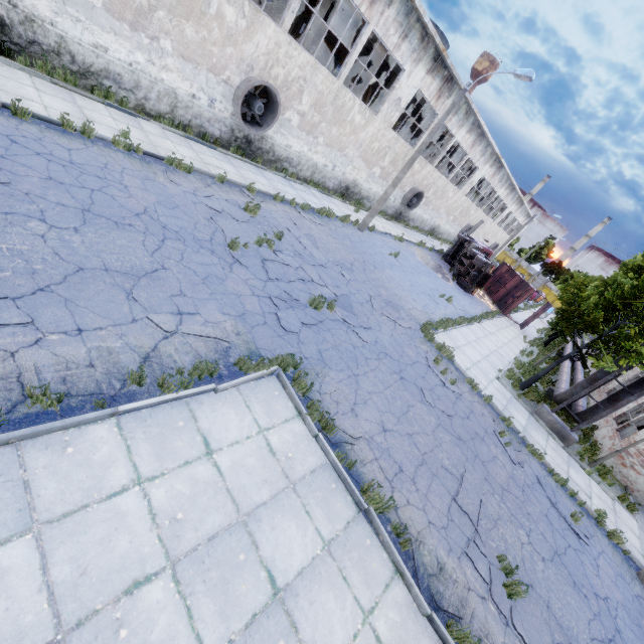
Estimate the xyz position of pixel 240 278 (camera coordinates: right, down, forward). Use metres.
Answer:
(-2.18, -1.18, 8.66)

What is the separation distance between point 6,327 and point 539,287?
93745 mm

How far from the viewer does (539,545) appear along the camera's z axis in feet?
26.0

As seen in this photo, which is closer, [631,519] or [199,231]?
[199,231]

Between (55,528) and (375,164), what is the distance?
24840 millimetres

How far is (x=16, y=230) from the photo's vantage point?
564 centimetres

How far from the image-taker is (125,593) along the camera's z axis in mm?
3322

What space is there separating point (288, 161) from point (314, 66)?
4.62 metres

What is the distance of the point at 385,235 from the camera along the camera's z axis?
23.4m

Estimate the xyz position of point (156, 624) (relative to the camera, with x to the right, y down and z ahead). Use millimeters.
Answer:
(-1694, 3094, 3295)

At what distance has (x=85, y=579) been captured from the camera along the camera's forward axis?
3.23 meters

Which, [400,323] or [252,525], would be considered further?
[400,323]

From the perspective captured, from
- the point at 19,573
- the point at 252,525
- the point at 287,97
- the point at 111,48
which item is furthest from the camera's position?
the point at 287,97

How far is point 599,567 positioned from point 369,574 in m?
8.33

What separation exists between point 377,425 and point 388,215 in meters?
25.5

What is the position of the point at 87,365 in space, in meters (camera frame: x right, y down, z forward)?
(-3.44, 0.64, 4.71)

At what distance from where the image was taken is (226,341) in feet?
21.6

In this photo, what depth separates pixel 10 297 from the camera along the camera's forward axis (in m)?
4.77

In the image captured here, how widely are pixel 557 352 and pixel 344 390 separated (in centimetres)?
3065

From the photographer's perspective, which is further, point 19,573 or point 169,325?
point 169,325

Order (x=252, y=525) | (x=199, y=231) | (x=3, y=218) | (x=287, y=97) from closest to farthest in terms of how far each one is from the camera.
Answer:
(x=252, y=525)
(x=3, y=218)
(x=199, y=231)
(x=287, y=97)

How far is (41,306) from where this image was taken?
495 cm

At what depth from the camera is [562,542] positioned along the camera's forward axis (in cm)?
861
